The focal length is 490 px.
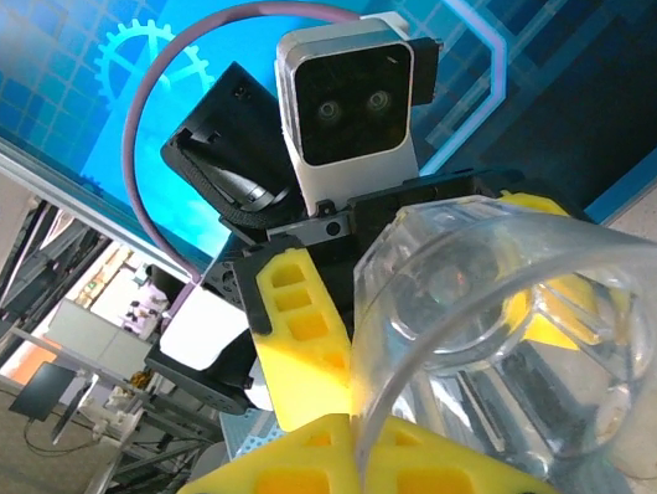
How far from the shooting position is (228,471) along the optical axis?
0.226ft

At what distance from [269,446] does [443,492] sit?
0.090 feet

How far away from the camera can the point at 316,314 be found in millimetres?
144

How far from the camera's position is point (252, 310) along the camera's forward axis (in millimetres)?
148

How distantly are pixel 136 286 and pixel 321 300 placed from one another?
633.1 centimetres

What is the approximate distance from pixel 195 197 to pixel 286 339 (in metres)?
0.62

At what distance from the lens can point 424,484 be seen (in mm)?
70

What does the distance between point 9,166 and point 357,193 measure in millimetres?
674

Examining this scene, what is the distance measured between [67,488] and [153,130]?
3270 mm

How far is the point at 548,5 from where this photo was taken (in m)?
0.55

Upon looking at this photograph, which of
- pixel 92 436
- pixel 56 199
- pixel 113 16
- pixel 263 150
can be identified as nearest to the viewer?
pixel 263 150

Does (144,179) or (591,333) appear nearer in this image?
(591,333)

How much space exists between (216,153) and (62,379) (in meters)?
3.60

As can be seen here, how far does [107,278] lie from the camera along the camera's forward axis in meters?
6.14

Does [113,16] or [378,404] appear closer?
[378,404]

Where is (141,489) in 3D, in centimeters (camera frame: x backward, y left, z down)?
(-357.7, 136.9, 178.2)

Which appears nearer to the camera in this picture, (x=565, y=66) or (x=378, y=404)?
(x=378, y=404)

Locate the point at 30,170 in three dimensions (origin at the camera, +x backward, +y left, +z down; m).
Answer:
(-0.696, 0.413, -0.105)

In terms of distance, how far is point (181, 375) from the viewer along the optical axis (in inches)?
18.86

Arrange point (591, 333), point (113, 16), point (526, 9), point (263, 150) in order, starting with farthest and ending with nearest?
point (113, 16), point (526, 9), point (263, 150), point (591, 333)

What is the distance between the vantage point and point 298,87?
0.541 ft

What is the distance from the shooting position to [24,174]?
2.295 ft

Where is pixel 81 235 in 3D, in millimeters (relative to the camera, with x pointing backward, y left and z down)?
(-6624, 3279, -153)
